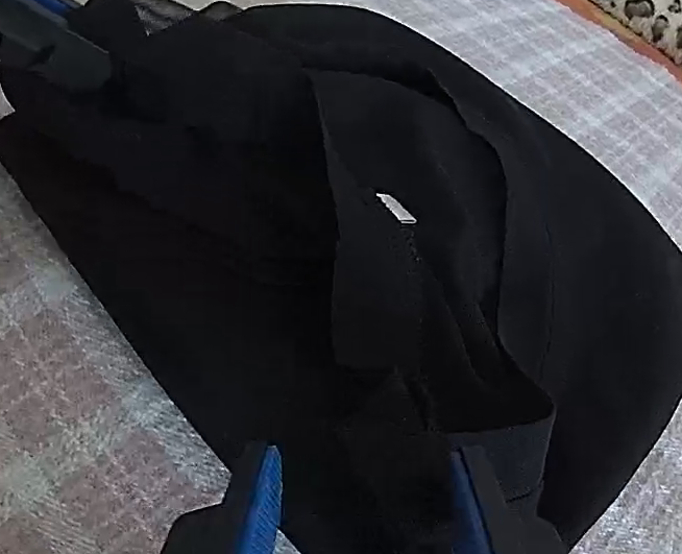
The distance from the camera to the spot at pixel x=57, y=63 comes out to 157 mm.
The camera is separated from the spot at pixel x=648, y=322 by 198 mm.
The camera's distance to the spot at pixel x=665, y=21 is greater than its distance to the spot at pixel x=331, y=457 by 286 mm.
Seen from the camera, the spot at pixel x=259, y=405 lies at a depth of 167 mm.
The depth of the spot at pixel x=23, y=216 is 200 mm.
The distance between the lens and the spot at pixel x=598, y=411 is 179 mm.
